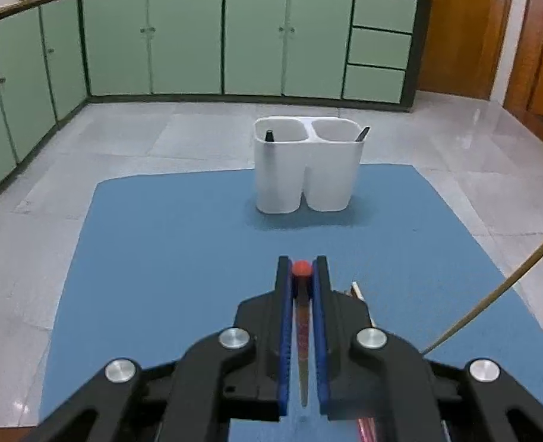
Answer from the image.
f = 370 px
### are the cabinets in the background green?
Yes, the cabinets along the back are pale green.

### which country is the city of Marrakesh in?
Morocco

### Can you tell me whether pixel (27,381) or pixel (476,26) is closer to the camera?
Pixel (27,381)

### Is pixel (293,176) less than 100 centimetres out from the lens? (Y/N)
Y

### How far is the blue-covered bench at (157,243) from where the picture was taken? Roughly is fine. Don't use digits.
Forty-eight centimetres

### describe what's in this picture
A black gripper holds a thin red-ended stick upright over a blue surface with a white two-compartment holder on it, with a tiled floor and green cabinets behind.

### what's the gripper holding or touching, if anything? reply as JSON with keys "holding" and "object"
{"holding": true, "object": "thin wooden stick with a red end"}

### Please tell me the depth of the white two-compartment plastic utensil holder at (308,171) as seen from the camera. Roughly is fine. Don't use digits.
Fifty centimetres

